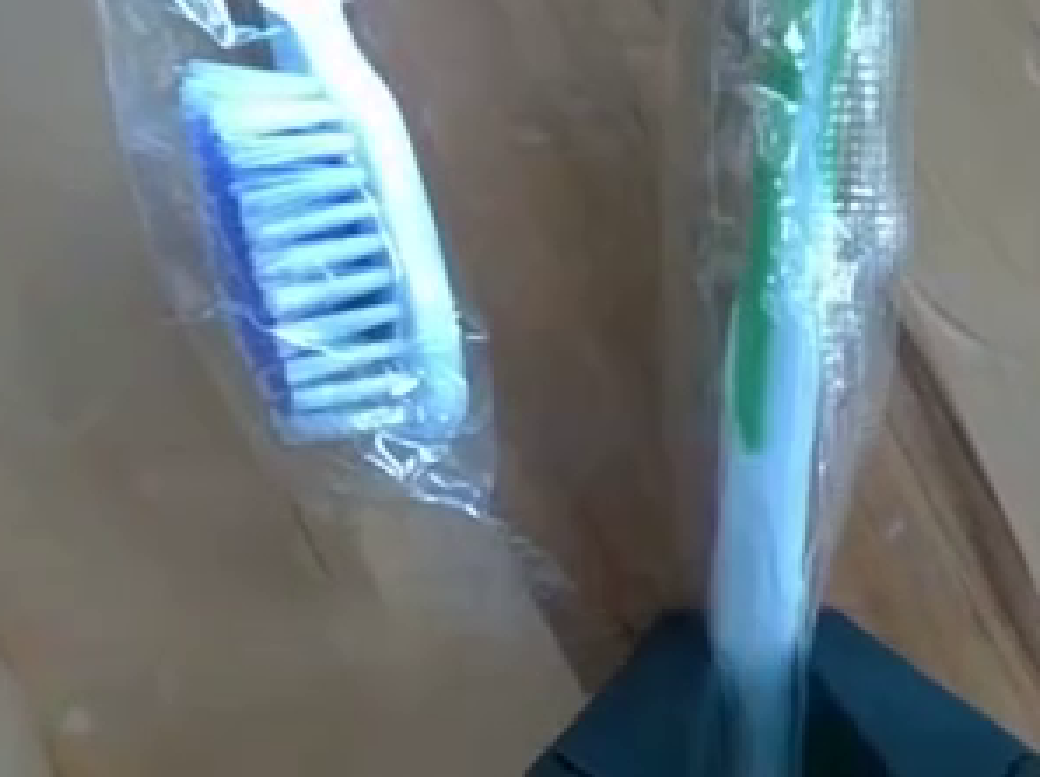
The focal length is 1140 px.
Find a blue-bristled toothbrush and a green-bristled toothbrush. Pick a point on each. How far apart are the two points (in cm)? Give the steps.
Blue-bristled toothbrush: at (309, 180), depth: about 7.8 cm
Green-bristled toothbrush: at (793, 299), depth: about 8.3 cm
Gap across the image: about 3.5 cm
Depth gap = 8.3 - 7.8 = 0.5 cm
Straight-line distance = sqrt(gap across the image^2 + depth gap^2) = sqrt(3.5^2 + 0.5^2) = 3.5 cm
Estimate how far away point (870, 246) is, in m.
0.086
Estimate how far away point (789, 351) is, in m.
0.083
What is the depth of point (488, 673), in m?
0.092
